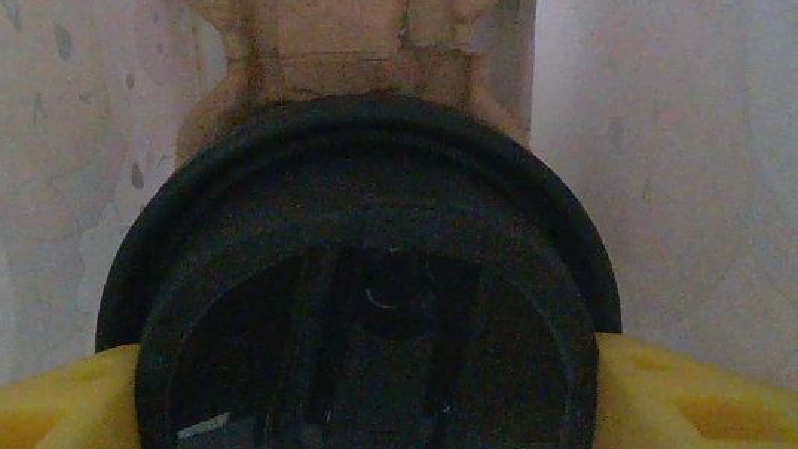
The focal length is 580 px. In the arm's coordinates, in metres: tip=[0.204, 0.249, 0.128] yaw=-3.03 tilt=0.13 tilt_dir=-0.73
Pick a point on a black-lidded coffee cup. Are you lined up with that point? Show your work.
Black-lidded coffee cup: at (366, 298)
Going straight down, the gripper lands at: (366, 369)
Gap right in the picture ≈ 0.001 m
Gap up in the picture ≈ 0.019 m
Picture right, in the arm's axes = (cos(yaw), sin(yaw)) = (cos(-3.03), sin(-3.03)) = (-0.994, -0.111)
Picture up, in the arm's axes = (-sin(yaw), cos(yaw)) = (0.111, -0.994)
Move = gap right × picture right + gap up × picture up = 0.001 × (-0.994, -0.111) + 0.019 × (0.111, -0.994) = (0.001, -0.019) m
New position = tip + move = (0.204, 0.249) + (0.001, -0.019) = (0.205, 0.230) m
Distance to move = √(0.001² + (-0.019)²) = 0.019 m
Lined up (within 0.02 m)? 0.019 < 0.02, so yes
